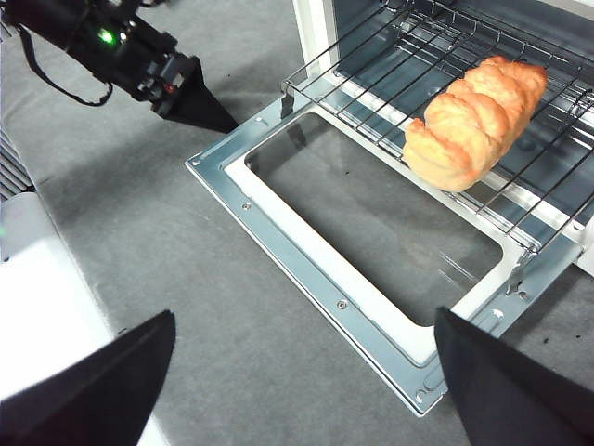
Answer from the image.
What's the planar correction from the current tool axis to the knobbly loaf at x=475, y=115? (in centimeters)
right by 10.6 and up by 3.9
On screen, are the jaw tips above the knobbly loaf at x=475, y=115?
no
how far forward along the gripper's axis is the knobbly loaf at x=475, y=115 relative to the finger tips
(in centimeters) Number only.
16.4
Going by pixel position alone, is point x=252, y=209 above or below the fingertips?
above
